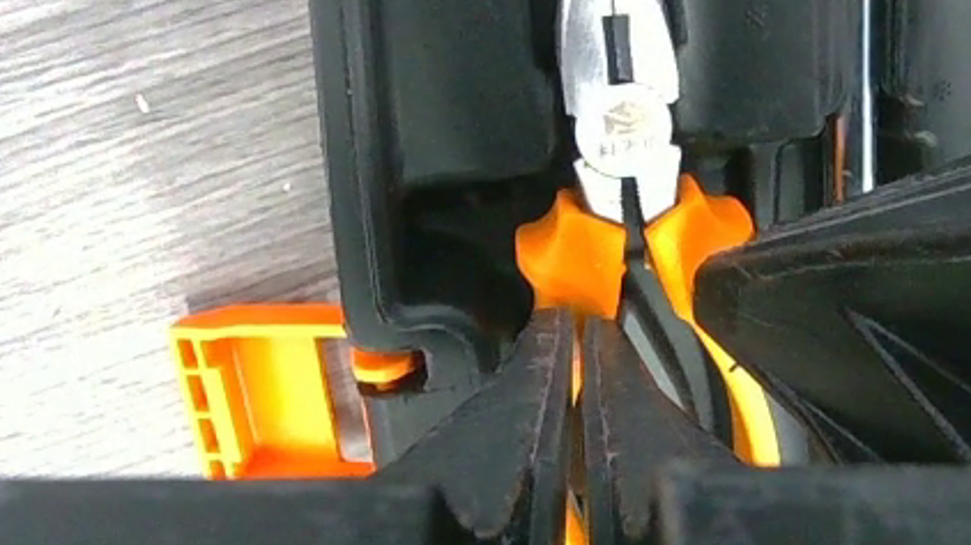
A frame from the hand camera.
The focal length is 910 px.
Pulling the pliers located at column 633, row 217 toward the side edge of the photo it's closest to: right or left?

right

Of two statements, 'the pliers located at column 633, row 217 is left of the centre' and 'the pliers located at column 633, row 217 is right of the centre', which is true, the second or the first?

the second

